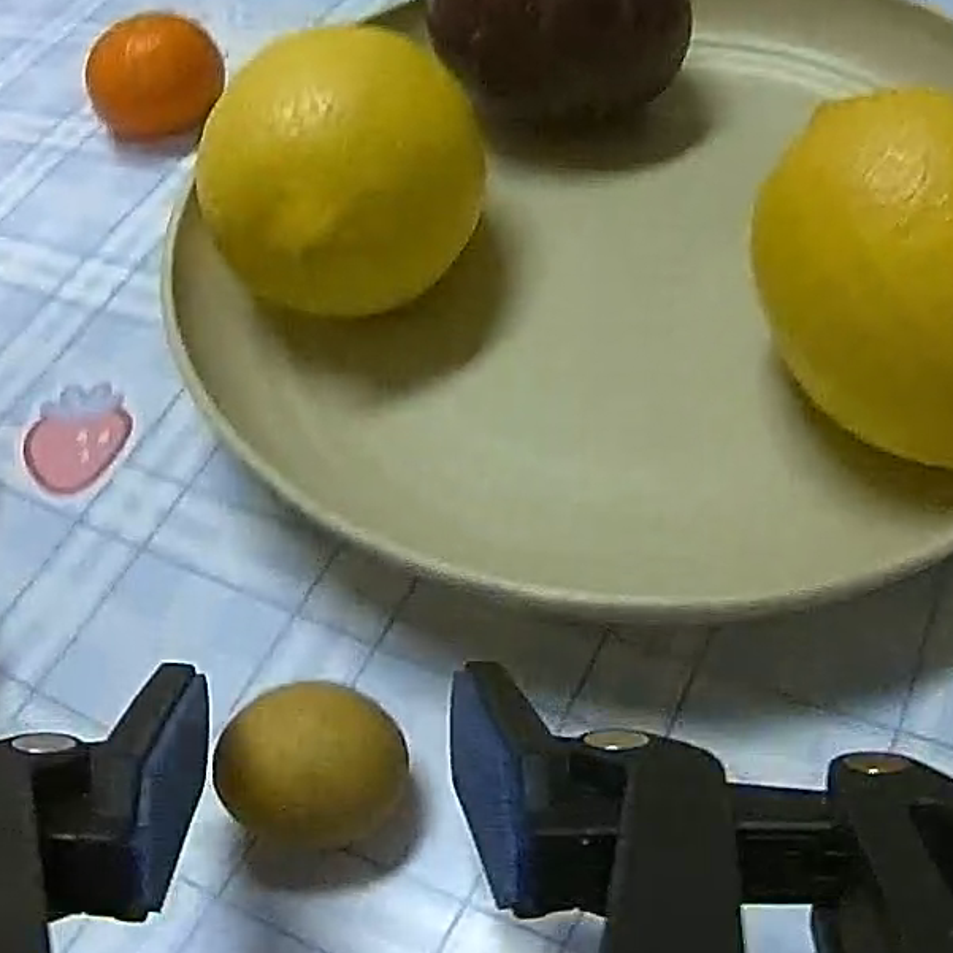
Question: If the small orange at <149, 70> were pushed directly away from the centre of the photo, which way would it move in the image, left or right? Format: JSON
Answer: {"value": "left"}

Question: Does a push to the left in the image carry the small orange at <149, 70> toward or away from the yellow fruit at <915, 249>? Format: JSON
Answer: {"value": "away from"}

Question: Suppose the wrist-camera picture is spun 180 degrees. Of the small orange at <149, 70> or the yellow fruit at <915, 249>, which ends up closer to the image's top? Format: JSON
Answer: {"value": "the yellow fruit"}

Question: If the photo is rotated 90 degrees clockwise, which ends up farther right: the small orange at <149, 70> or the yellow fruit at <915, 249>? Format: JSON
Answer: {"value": "the small orange"}

